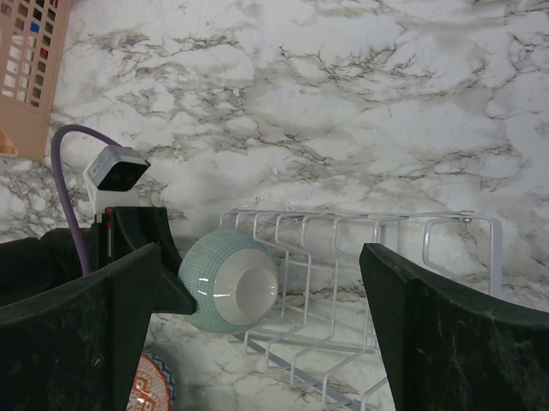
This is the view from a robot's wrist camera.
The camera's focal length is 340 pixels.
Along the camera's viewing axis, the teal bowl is 31cm out.
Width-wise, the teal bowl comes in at 8cm.
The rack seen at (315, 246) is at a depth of 42cm.
